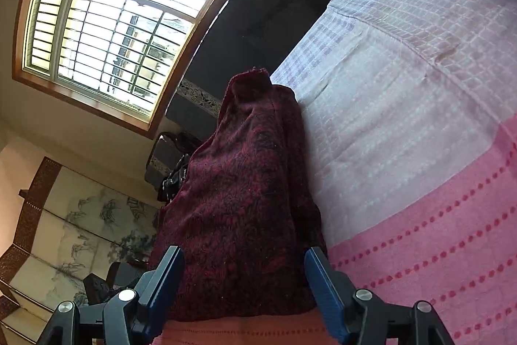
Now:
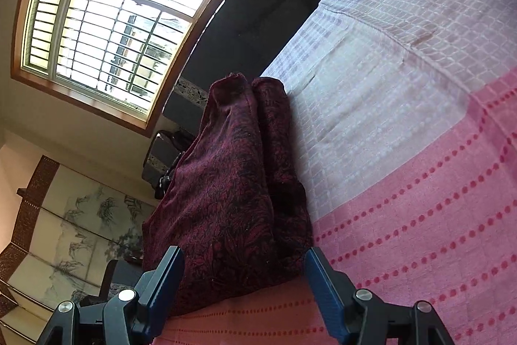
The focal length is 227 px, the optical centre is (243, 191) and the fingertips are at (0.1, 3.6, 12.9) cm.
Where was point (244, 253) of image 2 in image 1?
[261, 280]
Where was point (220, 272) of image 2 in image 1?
[232, 291]
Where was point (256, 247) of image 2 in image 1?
[275, 277]
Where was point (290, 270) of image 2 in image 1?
[307, 303]
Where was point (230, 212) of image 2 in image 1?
[248, 233]
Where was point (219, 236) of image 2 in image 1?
[235, 257]
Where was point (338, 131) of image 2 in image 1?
[356, 149]
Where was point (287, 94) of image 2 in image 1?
[298, 103]
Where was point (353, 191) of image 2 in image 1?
[373, 219]
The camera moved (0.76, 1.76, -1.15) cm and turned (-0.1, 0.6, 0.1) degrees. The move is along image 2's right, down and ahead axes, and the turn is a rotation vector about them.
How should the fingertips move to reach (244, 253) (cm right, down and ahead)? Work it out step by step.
In image 1: (261, 280)
Lens distortion: too large to triangulate
Estimated depth ~ 14.8 cm
Right of the camera = (x - centre x) * depth / focal length = (244 - 243) * 14.8 / 227 = 0.1 cm
Down from the camera = (y - centre y) * depth / focal length = (253 - 191) * 14.8 / 227 = 4.0 cm
Offset = (right, down, depth) - fingertips = (0.1, 4.0, 14.8) - (0.1, 3.6, 12.9) = (0.0, 0.4, 1.9) cm
Between the fingers? no
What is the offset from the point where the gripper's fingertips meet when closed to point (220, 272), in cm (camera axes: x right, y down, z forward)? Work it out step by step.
In image 1: (232, 291)
Lens distortion: too large to triangulate
Estimated depth ~ 16.5 cm
Right of the camera ~ -1.7 cm
Down from the camera ~ 6.2 cm
Offset = (right, down, depth) - fingertips = (-1.7, 6.2, 16.5) - (0.1, 3.6, 12.9) = (-1.8, 2.6, 3.6) cm
Between the fingers? no
